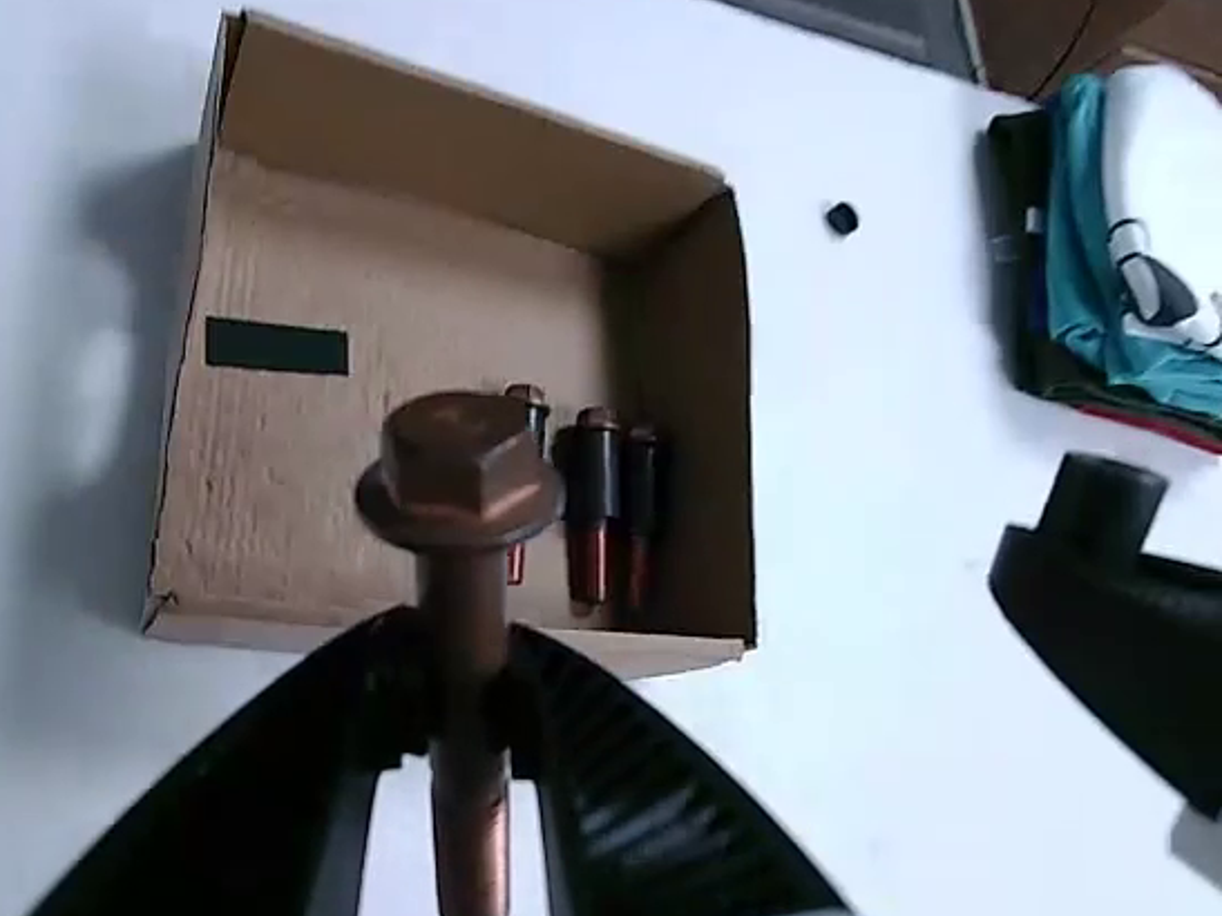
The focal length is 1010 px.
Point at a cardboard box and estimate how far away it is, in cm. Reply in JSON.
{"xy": [470, 240], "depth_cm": 40.4}
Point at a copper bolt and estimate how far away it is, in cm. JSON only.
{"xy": [459, 485], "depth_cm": 10.9}
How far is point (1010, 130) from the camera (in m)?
0.561
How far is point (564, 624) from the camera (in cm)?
37.3
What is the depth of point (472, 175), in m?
0.378
